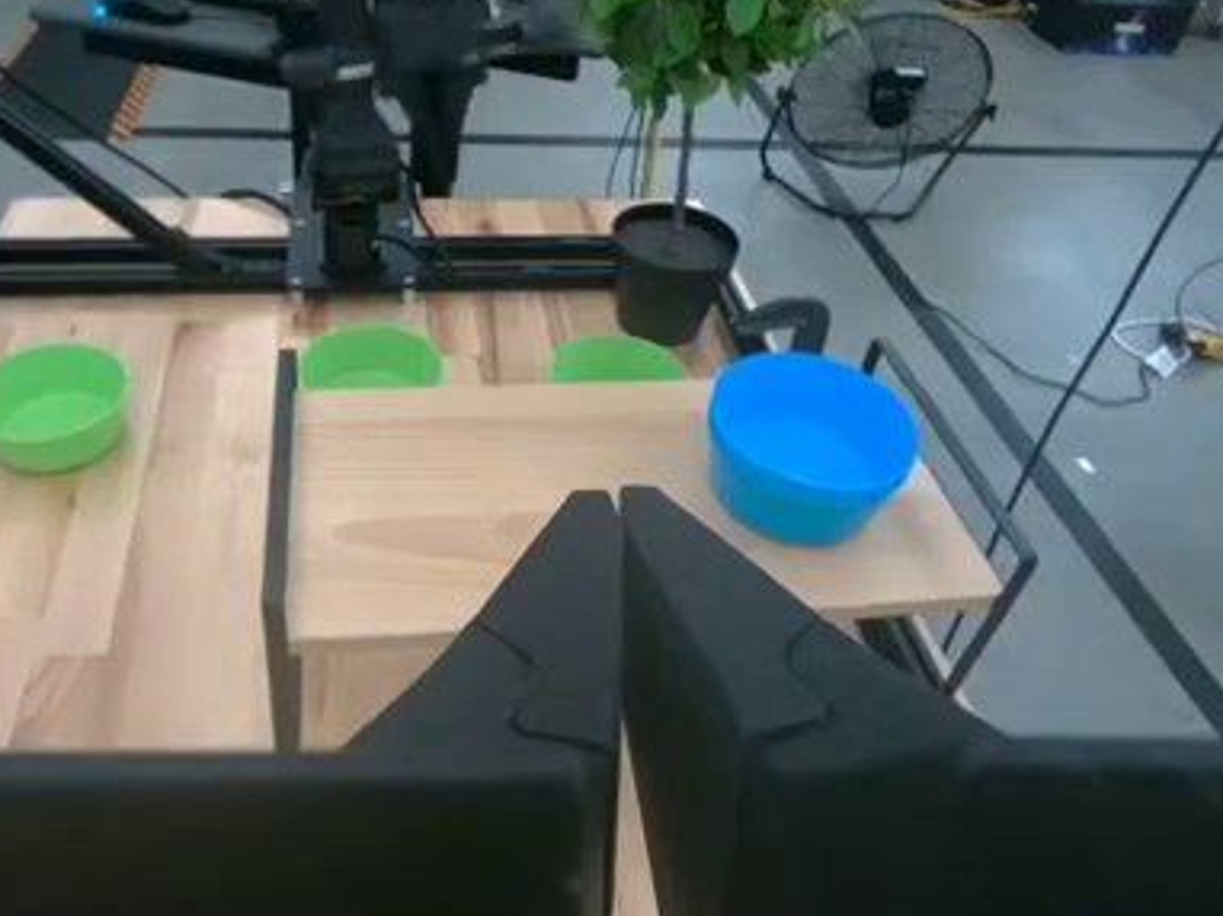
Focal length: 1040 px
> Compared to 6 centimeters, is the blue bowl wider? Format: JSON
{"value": true}
